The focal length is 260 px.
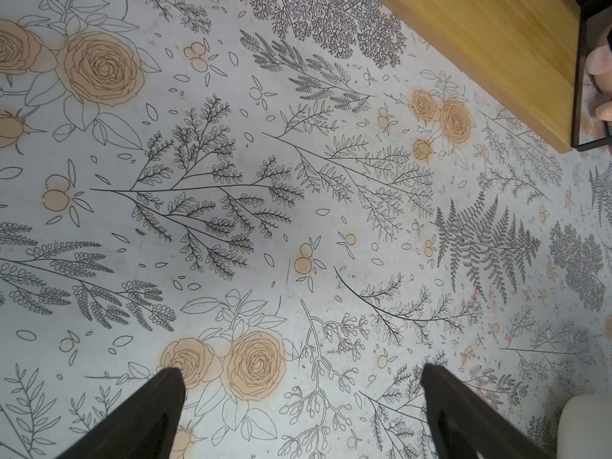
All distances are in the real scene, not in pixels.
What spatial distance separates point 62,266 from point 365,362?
19.1 centimetres

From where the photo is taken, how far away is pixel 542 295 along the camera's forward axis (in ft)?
0.937

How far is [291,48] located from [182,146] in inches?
4.06

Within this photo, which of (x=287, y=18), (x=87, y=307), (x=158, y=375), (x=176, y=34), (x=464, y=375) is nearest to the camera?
(x=158, y=375)

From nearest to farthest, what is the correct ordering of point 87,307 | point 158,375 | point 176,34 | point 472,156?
point 158,375 → point 87,307 → point 176,34 → point 472,156

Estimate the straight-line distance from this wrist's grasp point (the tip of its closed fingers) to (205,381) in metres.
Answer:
0.080

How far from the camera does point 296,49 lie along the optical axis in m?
0.186

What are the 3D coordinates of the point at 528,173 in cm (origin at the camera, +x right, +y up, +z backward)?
(24.5, 5.8, -29.4)

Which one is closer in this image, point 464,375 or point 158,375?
point 158,375

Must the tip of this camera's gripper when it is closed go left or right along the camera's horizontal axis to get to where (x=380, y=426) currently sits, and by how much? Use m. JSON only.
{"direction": "right", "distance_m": 0.058}

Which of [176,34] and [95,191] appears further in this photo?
[176,34]

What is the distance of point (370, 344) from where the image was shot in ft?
0.632

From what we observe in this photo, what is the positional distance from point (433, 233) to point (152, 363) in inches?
8.74

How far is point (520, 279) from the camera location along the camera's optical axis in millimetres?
272

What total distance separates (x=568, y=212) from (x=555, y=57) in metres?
0.172

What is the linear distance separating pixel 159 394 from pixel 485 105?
34.4cm

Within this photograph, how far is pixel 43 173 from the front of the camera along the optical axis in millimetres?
122

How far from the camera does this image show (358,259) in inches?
7.63

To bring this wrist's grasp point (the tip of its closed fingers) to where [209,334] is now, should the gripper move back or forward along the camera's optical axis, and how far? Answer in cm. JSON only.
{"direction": "forward", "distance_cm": 5.3}

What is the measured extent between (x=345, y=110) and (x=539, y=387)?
0.323m

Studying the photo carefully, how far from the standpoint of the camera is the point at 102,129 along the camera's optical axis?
134 millimetres

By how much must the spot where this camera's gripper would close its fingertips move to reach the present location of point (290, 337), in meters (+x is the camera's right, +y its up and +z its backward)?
(-0.007, -0.015, -0.073)

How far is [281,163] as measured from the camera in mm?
175

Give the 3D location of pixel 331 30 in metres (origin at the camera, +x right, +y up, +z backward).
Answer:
(0.020, 0.143, -0.200)

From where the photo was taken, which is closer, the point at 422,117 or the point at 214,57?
the point at 214,57

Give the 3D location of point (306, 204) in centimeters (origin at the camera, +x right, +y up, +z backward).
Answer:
(0.0, 1.6, -18.0)

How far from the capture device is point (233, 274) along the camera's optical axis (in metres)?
0.156
